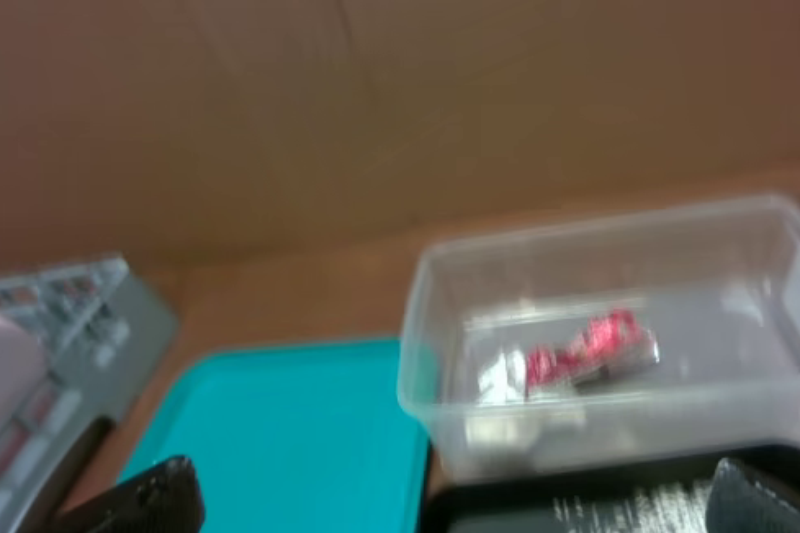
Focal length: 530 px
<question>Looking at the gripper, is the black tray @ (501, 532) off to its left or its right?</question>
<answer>right</answer>
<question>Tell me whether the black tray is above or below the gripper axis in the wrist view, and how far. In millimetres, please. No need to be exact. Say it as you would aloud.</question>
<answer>down by two hundred fifty-four millimetres</answer>
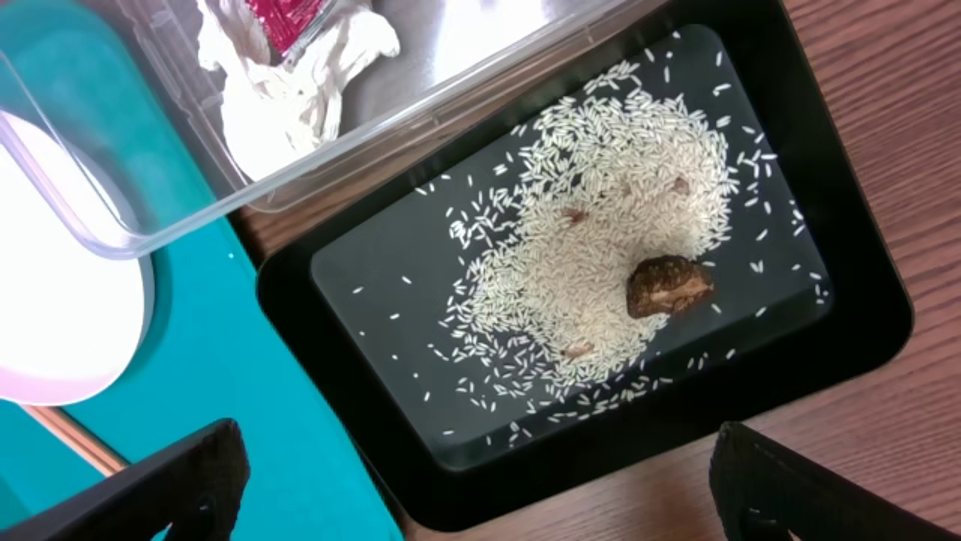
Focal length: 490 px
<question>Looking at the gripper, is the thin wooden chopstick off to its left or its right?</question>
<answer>left</answer>
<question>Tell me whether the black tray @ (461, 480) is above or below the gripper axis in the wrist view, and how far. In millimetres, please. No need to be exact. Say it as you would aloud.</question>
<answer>down by one hundred eighty millimetres</answer>
